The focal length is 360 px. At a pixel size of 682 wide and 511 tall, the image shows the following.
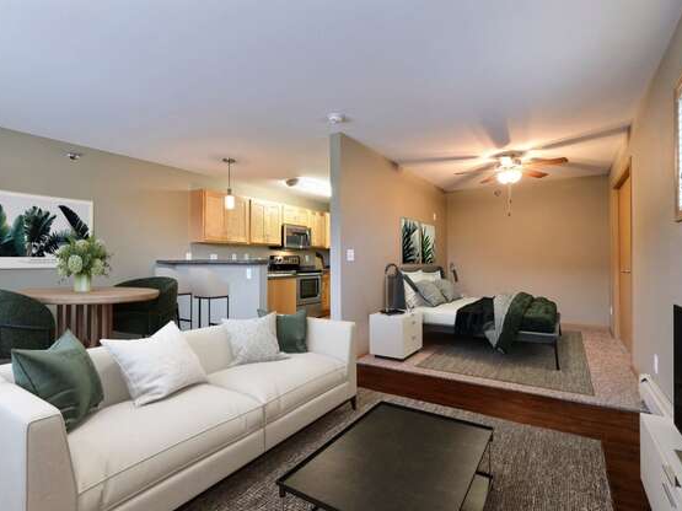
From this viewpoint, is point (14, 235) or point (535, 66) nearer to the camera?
point (535, 66)

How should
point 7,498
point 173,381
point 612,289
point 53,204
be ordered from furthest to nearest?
point 612,289
point 53,204
point 173,381
point 7,498

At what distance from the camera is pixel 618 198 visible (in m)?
4.91

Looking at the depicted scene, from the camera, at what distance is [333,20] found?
212 cm

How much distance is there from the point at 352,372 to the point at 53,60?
3.04 metres

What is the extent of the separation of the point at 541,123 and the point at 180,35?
3313mm

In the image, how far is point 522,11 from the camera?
202 cm

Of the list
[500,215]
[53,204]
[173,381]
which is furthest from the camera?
[500,215]

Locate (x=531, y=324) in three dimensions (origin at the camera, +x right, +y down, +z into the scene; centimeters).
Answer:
(204, 74, 383)

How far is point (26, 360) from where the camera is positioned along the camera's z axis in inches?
61.3

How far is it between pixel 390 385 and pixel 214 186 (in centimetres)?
432

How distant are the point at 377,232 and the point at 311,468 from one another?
3487 millimetres

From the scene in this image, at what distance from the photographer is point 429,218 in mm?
6416

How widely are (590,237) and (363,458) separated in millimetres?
6253

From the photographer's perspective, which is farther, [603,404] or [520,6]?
[603,404]

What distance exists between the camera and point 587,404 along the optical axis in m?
2.86

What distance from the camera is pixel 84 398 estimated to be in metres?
1.65

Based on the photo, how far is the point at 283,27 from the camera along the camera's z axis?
2.20 metres

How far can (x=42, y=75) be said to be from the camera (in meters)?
2.77

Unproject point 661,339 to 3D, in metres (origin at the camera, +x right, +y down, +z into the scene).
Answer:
(2.27, 0.59, 2.49)

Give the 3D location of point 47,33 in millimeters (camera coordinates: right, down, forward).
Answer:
(-1777, -1345, 2266)

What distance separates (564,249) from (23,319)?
7.28 meters

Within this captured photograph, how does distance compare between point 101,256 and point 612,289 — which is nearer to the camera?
point 101,256
